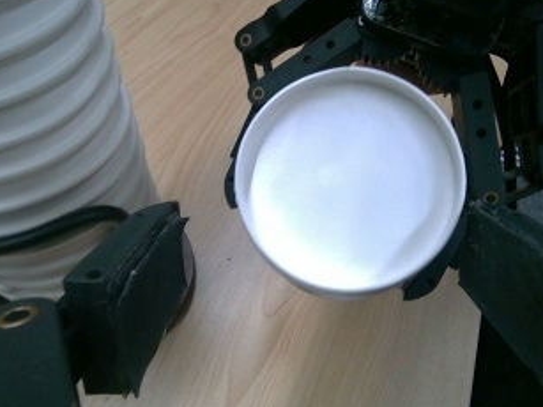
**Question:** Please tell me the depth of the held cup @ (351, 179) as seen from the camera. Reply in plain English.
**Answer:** The range from the camera to the held cup @ (351, 179) is 106 mm.

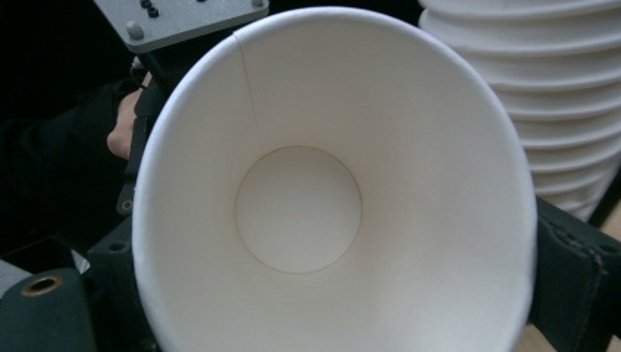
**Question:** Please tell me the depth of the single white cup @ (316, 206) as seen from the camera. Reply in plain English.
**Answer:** The range from the camera to the single white cup @ (316, 206) is 129 mm.

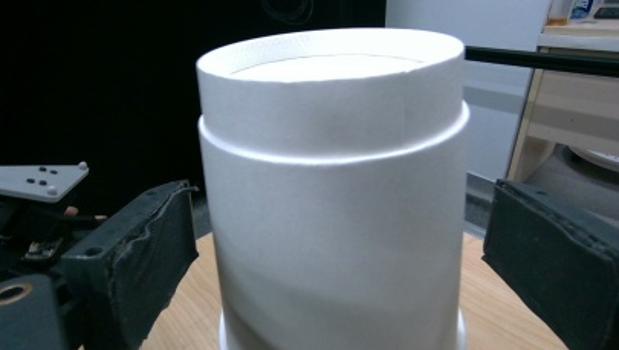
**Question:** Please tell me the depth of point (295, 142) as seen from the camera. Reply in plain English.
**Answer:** The range from the camera to point (295, 142) is 61 mm.

